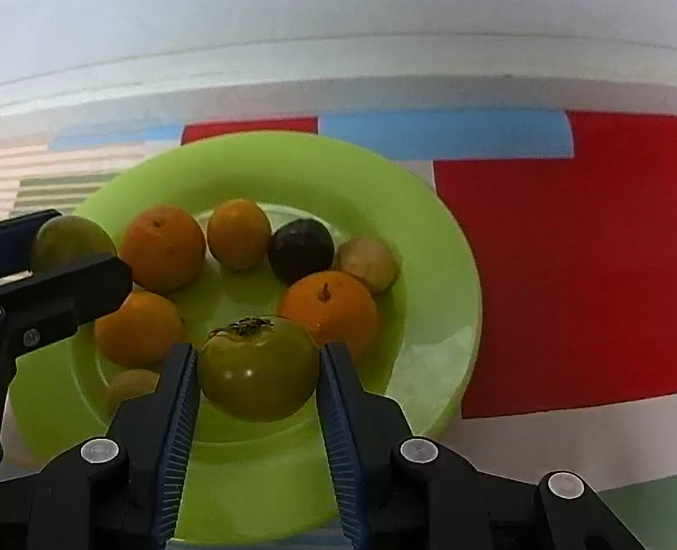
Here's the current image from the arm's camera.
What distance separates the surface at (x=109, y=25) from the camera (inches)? 10.1 inches
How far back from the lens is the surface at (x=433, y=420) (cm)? 17.4 centimetres
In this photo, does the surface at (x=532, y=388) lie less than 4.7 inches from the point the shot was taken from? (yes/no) No
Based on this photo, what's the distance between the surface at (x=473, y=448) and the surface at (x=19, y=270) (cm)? 17.7 centimetres
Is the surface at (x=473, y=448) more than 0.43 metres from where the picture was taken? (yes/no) No
